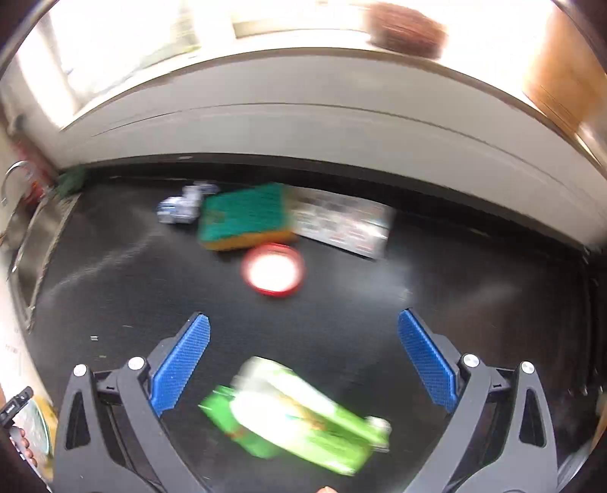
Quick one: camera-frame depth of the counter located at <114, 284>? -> I'd estimate 24.1 cm.
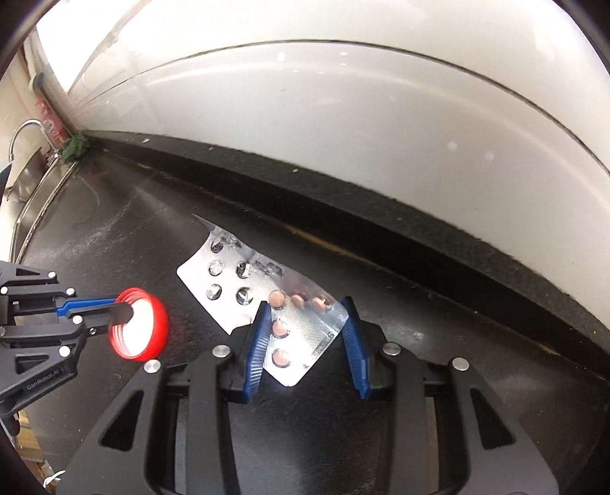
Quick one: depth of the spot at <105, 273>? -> I'd estimate 17.0 cm.
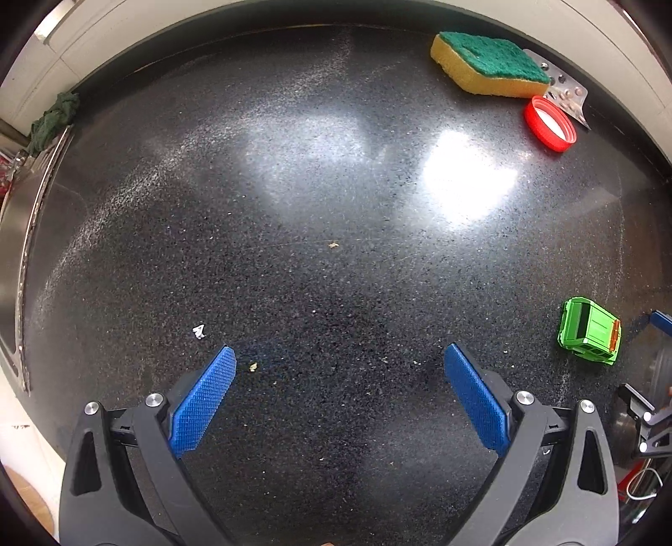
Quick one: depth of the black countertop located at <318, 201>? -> I'd estimate 20.2 cm.
